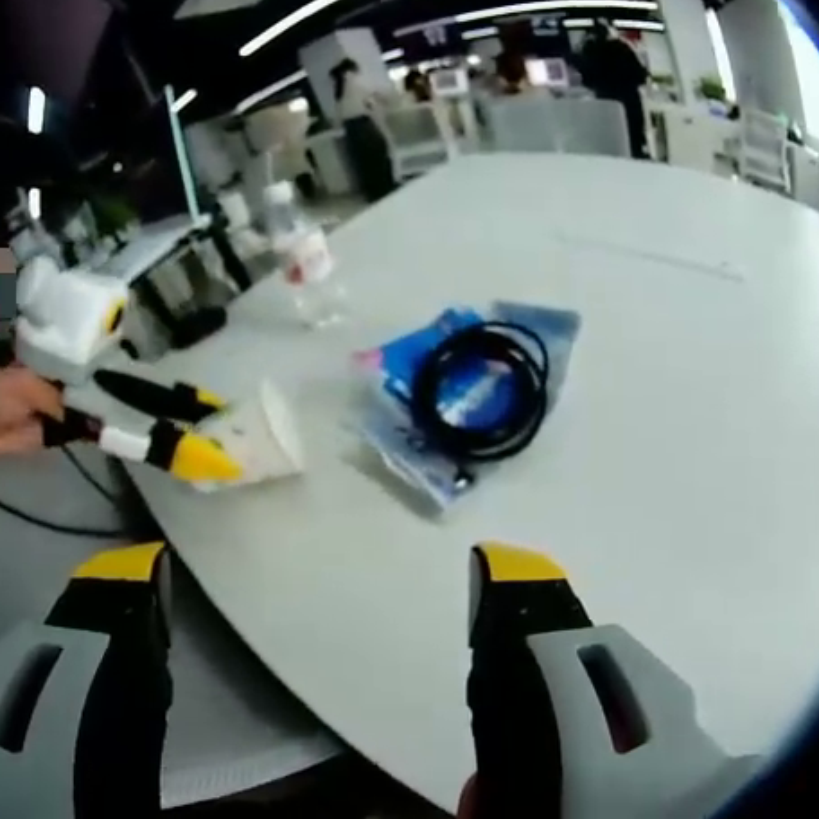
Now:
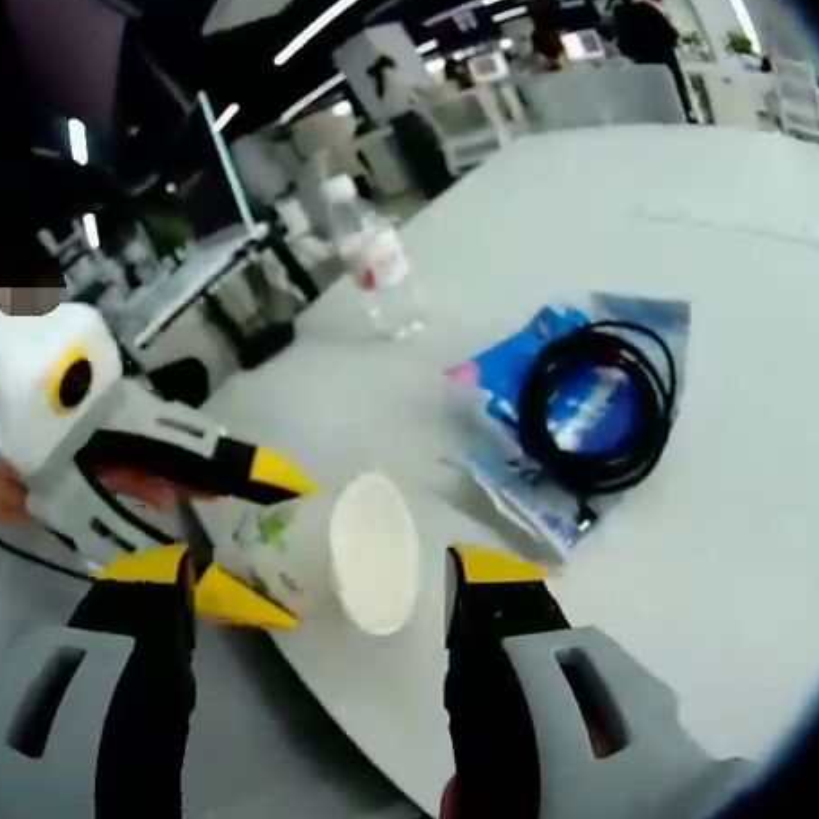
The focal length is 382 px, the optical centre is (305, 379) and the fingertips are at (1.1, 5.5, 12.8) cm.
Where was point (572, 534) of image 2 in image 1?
[451, 491]
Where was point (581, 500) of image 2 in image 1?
[460, 464]
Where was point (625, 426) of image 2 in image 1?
[504, 409]
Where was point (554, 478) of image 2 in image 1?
[438, 446]
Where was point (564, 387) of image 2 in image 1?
[455, 374]
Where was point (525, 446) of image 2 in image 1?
[414, 419]
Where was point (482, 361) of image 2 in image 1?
[387, 349]
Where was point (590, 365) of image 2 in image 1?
[481, 358]
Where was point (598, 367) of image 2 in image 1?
[488, 360]
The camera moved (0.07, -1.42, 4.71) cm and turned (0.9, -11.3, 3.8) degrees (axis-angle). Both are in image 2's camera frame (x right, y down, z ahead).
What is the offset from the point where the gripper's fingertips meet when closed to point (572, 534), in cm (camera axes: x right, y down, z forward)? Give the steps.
In image 1: (451, 491)
Lens distortion: too large to triangulate
Estimated depth: about 14.6 cm
Right of the camera: about 13.4 cm
Down from the camera: about 7.8 cm
Offset = (right, down, depth) - fingertips = (13.4, 7.8, 14.6) - (1.1, 5.5, 12.8) = (12.3, 2.3, 1.8) cm
Between the fingers? no
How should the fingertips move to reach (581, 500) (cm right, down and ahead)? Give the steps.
In image 1: (460, 464)
Lens distortion: too large to triangulate
Estimated depth: about 15.4 cm
Right of the camera: about 14.4 cm
Down from the camera: about 6.3 cm
Offset = (right, down, depth) - fingertips = (14.4, 6.3, 15.4) - (1.1, 5.5, 12.8) = (13.3, 0.8, 2.6) cm
Between the fingers? no
